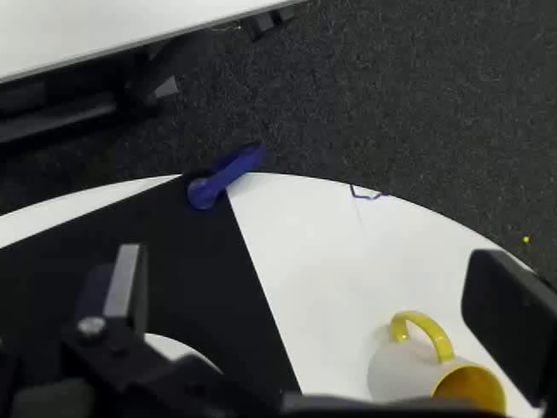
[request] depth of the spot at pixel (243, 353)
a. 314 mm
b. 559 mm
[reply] b
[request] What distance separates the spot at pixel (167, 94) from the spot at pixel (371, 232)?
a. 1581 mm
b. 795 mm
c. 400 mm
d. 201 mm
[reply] b
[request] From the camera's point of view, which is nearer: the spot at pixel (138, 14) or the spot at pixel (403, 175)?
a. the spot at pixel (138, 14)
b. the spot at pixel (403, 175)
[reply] a
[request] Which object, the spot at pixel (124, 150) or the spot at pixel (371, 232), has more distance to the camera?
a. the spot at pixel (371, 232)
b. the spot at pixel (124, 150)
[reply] b
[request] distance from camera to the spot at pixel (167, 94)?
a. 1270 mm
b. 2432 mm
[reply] a
